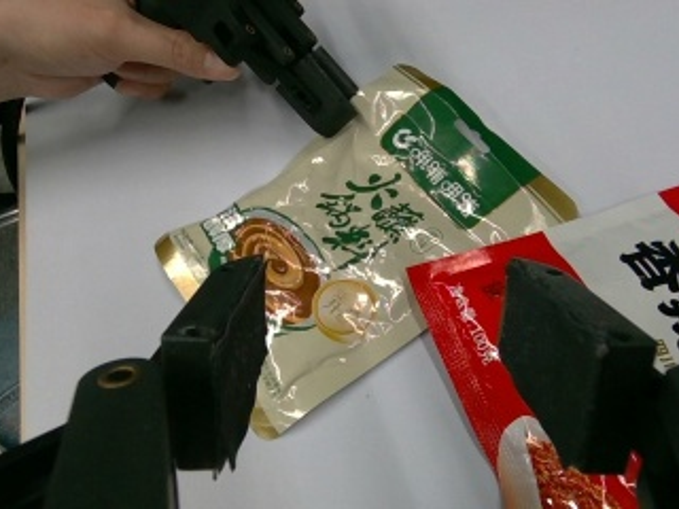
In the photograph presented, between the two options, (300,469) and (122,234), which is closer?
(300,469)

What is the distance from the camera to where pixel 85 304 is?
0.245 meters

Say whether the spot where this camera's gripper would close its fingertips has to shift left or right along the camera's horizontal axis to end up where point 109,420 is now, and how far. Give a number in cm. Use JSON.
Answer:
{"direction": "left", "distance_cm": 3.8}

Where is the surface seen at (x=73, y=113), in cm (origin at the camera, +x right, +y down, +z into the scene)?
(-18.7, -9.9, 32.2)

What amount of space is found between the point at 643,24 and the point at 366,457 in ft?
0.957

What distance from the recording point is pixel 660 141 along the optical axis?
0.768 feet

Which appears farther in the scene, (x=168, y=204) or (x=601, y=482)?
(x=168, y=204)

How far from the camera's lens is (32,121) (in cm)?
32.6

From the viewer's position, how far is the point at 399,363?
0.203 meters

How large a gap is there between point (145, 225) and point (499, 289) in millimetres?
193

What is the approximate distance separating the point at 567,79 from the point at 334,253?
17.2 cm

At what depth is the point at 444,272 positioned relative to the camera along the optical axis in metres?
0.206

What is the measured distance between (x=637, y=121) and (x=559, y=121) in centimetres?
3.9

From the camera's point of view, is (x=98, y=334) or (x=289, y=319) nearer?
(x=289, y=319)

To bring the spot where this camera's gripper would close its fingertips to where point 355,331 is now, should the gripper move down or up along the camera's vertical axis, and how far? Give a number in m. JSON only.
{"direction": "down", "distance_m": 0.028}

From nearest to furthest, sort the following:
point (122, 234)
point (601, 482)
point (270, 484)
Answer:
1. point (601, 482)
2. point (270, 484)
3. point (122, 234)

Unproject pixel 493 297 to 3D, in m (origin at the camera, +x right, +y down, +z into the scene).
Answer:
(0.065, 0.018, 0.195)

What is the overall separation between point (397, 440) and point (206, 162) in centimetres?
19.0

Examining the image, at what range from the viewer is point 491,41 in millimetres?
287

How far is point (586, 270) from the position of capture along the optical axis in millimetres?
197

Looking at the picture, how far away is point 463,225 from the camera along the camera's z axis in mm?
227

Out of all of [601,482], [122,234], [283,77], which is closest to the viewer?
[601,482]

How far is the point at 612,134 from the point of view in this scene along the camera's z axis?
241 mm

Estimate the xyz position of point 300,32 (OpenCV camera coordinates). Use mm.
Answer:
(-22, -126, 261)

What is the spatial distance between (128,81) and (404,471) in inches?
10.03

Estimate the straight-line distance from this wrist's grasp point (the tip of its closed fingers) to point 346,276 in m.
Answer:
0.102

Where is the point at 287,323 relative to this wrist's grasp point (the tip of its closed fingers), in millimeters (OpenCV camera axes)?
(-32, 24, 94)
